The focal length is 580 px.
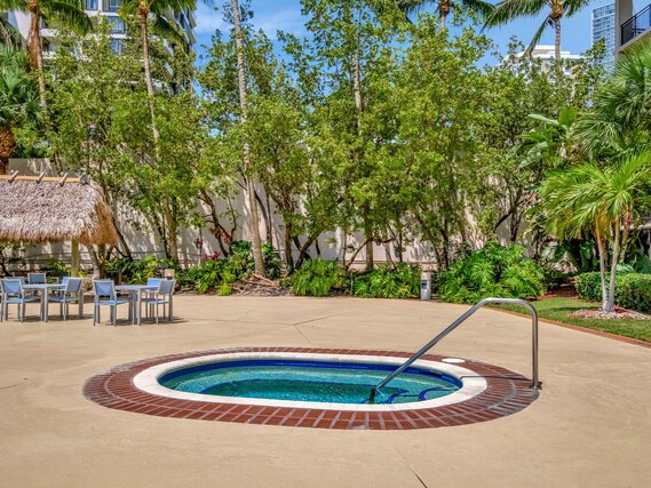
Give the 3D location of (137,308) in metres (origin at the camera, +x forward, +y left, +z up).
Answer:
(11.38, 3.64, -1.24)

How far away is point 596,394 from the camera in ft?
19.0

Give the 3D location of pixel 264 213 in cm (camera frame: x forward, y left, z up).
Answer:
(2394, 248, 127)

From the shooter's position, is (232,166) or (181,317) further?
(232,166)

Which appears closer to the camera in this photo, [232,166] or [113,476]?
[113,476]

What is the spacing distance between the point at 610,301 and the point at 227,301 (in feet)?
34.6

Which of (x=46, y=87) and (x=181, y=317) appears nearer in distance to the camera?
(x=181, y=317)

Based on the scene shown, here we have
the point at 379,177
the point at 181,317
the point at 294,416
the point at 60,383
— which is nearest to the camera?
the point at 294,416

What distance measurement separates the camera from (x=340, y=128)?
19.4m

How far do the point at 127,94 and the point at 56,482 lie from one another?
1995cm

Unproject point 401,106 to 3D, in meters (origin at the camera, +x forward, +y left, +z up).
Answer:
(17.84, -2.32, 4.22)

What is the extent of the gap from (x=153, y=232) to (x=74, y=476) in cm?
2119

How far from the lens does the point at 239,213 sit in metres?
24.0

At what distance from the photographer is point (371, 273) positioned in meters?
19.7

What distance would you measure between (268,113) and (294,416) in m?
14.9

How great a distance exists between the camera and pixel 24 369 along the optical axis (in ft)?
23.1

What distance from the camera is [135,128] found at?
21113 millimetres

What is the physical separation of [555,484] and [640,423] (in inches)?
70.9

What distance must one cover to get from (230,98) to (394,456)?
20.3 meters

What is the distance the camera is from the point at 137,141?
70.1ft

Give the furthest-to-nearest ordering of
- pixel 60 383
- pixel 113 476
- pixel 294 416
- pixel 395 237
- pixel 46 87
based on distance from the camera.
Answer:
pixel 46 87
pixel 395 237
pixel 60 383
pixel 294 416
pixel 113 476

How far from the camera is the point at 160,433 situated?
14.8ft

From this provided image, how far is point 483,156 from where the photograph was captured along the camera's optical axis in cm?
1947
